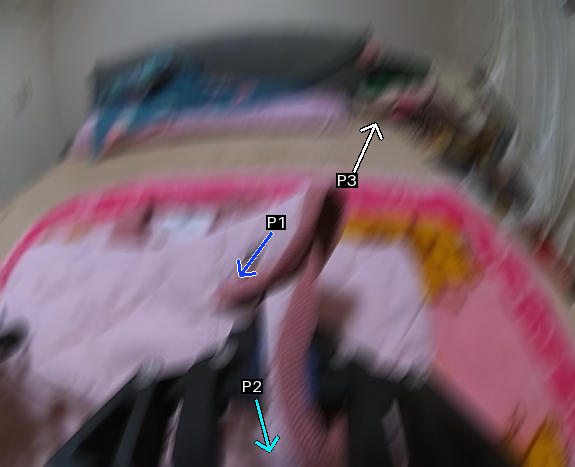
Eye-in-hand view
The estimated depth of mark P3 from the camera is 1.124 m.
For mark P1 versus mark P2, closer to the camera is mark P2.
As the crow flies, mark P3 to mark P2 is 1.315 m.
